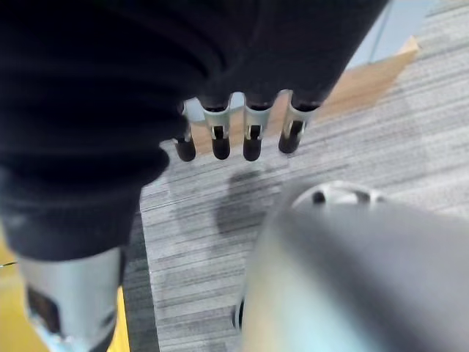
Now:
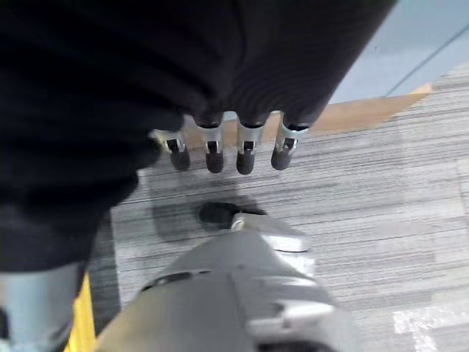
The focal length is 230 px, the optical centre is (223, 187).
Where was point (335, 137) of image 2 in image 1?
[339, 120]
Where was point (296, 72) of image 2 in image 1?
on the gripper
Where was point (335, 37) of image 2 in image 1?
on the gripper
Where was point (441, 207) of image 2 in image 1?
out of view
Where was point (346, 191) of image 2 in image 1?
[361, 170]
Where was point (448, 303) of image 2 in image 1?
out of view
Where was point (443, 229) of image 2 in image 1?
out of view
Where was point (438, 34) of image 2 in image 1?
out of view
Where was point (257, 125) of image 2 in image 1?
on the gripper
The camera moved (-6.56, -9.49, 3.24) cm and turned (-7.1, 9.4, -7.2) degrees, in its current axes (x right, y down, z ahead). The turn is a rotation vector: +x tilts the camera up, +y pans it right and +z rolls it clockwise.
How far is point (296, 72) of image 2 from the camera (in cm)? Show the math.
Match in image 1: it moves with the camera, so can't triangulate
Depth ≈ 7.1 cm
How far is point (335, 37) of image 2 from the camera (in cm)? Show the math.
Match in image 1: it moves with the camera, so can't triangulate
Depth ≈ 5.8 cm
